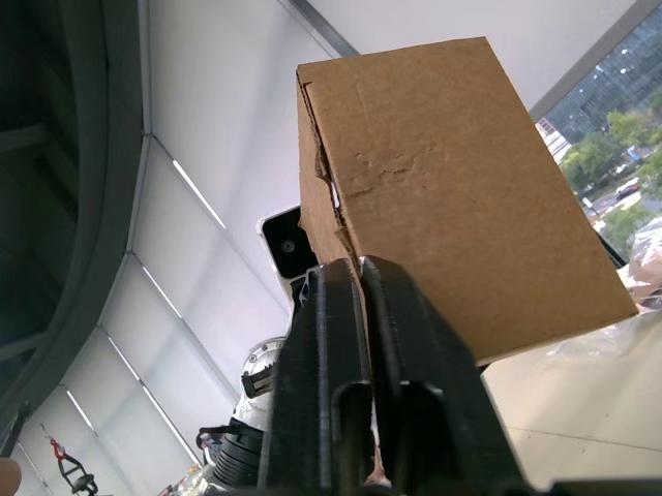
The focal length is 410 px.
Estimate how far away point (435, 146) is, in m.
0.119
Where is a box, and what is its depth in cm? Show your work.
Pixel: (430, 175)
Opposite edges: (354, 56), (514, 352)
Size in the image = √((514 − 354)² + (352 − 56)²) = 336 px
Physical size ≈ 10.1 cm
Depth = focal length × physical size ÷ size in the image = 410 × 10.1 ÷ 336 = 12.3 cm
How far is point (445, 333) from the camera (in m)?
0.070
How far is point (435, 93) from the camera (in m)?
0.125
